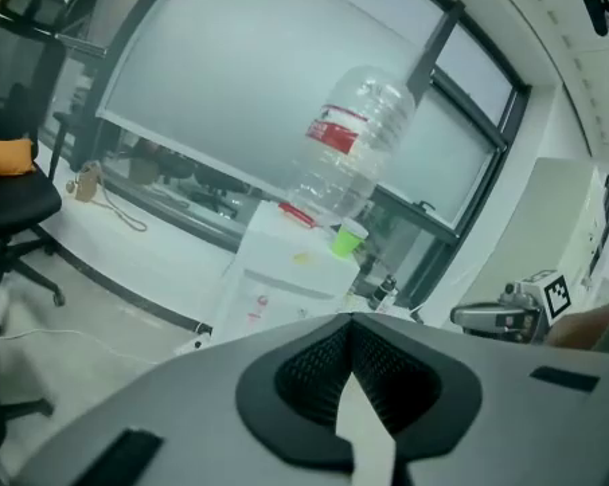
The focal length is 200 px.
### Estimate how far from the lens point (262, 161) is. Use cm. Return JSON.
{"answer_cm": 106.7}

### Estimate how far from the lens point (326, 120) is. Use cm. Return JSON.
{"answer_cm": 44.3}

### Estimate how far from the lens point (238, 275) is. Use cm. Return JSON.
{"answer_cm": 50.4}

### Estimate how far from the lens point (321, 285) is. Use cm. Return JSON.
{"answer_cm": 53.0}

